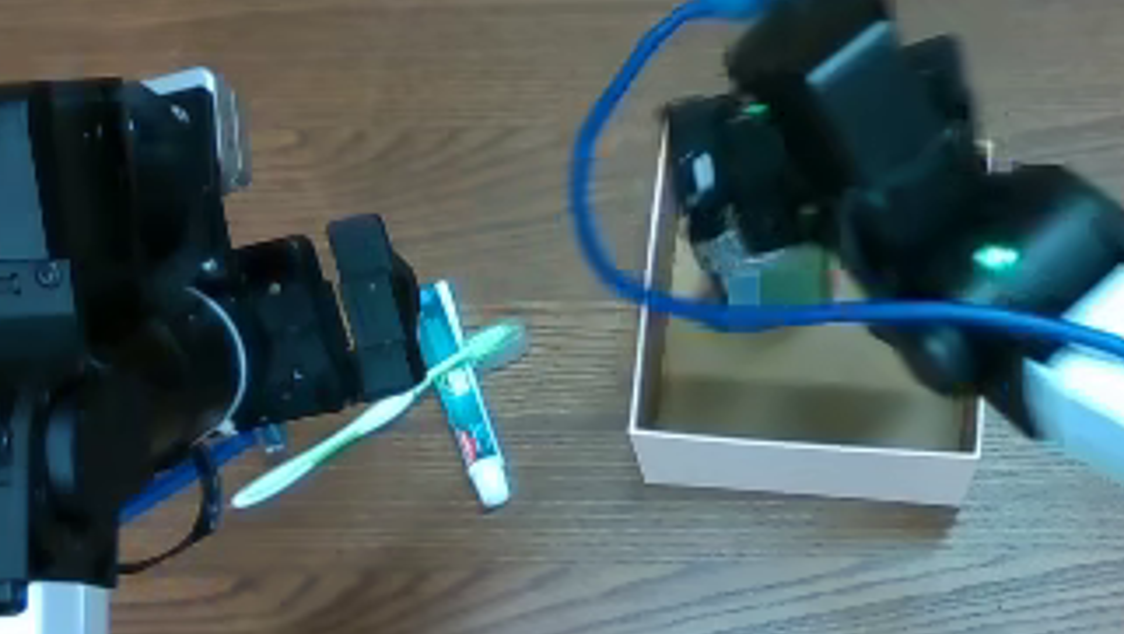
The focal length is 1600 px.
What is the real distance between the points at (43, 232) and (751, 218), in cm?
30.6
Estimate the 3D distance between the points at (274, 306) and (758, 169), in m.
0.209
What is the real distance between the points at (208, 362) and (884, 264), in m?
0.238
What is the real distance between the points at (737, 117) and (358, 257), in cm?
16.6
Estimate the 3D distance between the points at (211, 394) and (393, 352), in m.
0.076
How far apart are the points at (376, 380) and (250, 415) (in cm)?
4.6
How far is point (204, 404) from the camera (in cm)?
53.0
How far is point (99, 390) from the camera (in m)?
0.429
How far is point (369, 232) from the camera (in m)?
0.591
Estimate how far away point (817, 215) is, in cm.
63.5
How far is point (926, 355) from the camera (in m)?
0.538
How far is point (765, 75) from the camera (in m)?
0.550
